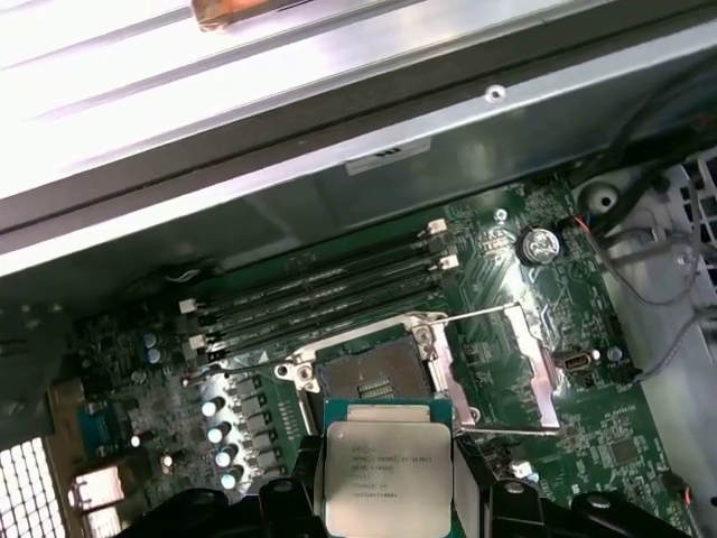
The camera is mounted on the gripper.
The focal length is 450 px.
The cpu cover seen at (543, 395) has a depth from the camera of 197 mm.
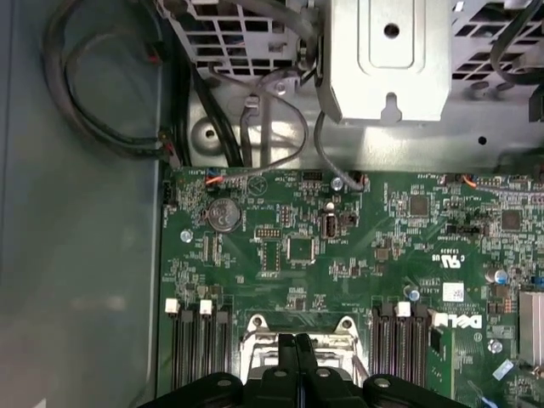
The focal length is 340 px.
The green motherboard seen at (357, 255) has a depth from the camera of 211 mm.
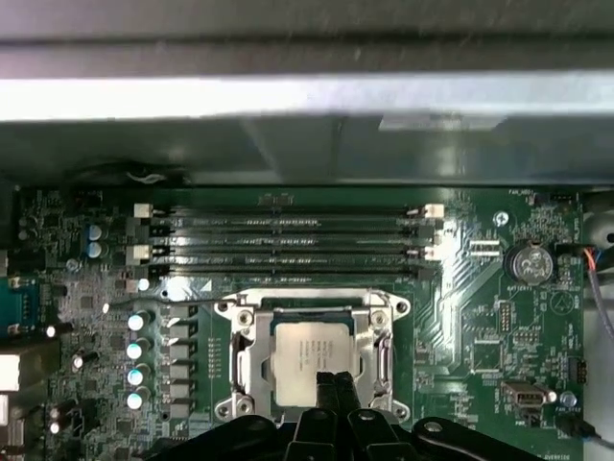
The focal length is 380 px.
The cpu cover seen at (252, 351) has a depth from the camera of 188 mm.
